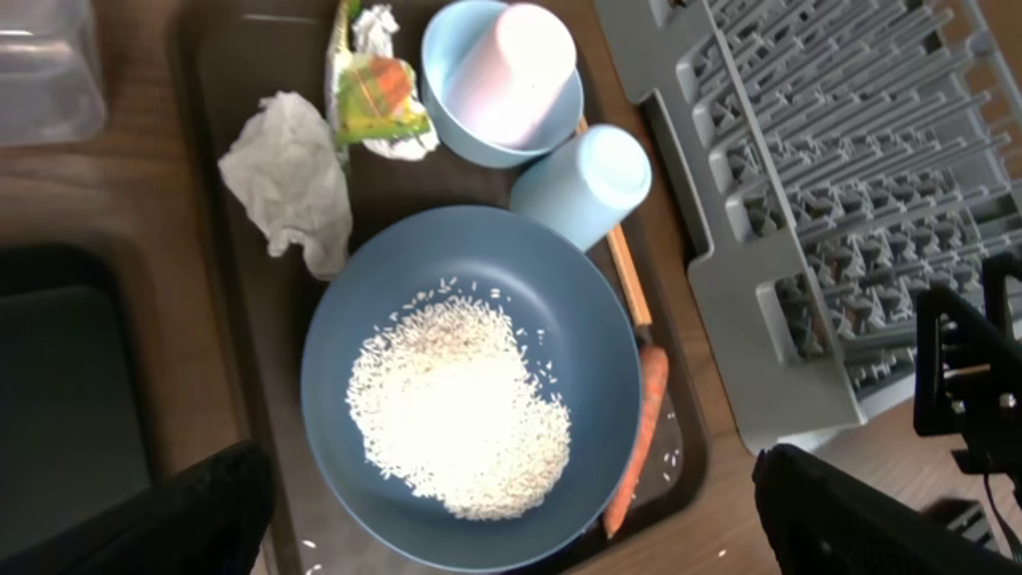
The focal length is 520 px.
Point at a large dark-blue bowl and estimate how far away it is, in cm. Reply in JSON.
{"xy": [470, 241], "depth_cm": 32.7}
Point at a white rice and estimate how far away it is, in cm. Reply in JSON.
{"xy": [459, 424], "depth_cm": 31.7}
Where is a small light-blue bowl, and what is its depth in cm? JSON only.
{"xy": [459, 24], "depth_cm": 35.3}
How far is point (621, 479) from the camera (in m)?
0.305
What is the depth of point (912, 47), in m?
0.618
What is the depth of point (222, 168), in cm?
28.2
